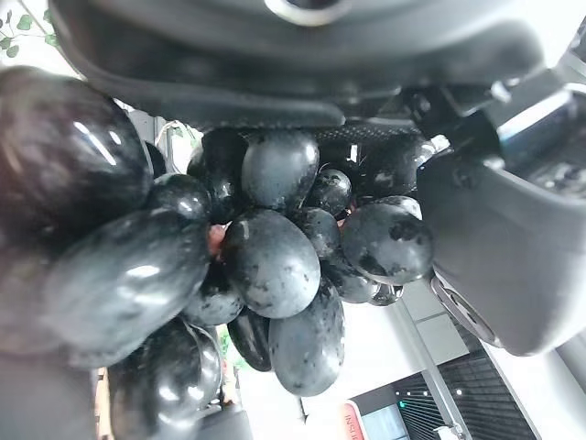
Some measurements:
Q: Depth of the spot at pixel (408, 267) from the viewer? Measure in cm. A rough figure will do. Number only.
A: 8
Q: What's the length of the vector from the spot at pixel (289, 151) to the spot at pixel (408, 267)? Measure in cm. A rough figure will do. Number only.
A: 5
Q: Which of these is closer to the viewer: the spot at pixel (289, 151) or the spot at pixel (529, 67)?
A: spot at pixel (529, 67)
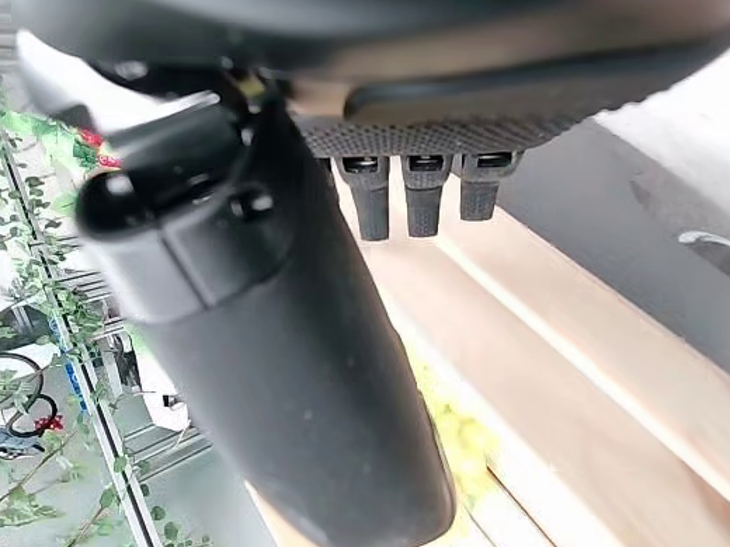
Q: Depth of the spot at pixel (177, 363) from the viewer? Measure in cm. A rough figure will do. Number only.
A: 6
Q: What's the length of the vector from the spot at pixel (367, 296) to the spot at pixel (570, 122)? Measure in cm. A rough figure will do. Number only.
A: 4
